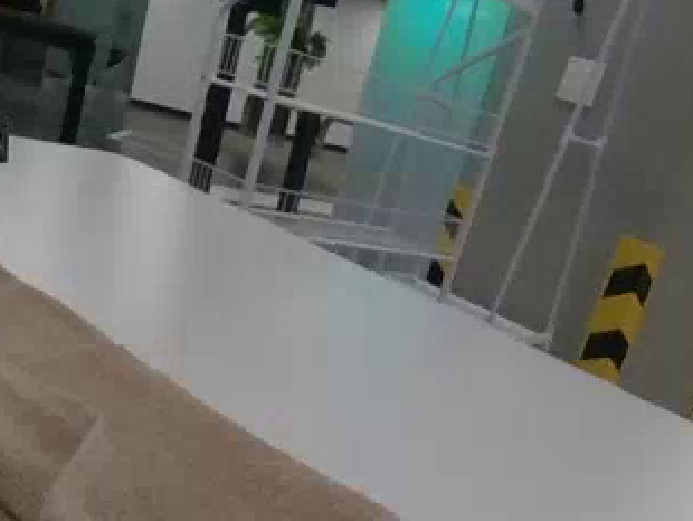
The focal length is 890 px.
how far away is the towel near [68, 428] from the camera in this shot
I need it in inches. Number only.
12.6
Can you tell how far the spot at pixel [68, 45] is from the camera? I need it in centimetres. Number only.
221.7
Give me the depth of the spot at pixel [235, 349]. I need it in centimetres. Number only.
52.1
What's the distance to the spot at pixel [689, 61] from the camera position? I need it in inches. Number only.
90.6
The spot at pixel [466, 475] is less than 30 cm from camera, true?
No.
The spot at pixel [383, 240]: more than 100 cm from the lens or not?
Yes.
